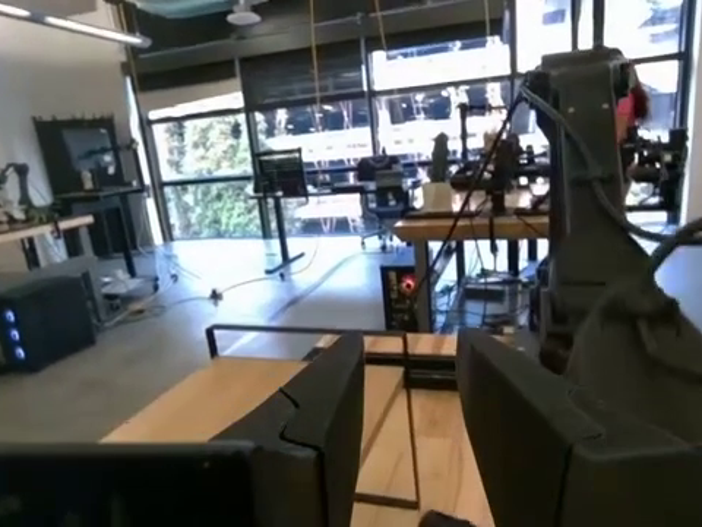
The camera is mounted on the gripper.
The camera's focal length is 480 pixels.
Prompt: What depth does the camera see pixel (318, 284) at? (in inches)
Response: 153.8

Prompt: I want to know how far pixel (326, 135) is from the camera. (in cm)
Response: 462.9

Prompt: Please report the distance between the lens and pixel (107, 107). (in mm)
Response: 4597

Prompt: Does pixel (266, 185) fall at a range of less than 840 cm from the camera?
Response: yes

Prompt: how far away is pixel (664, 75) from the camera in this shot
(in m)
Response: 4.026

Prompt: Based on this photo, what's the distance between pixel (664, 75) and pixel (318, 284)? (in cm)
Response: 350.9

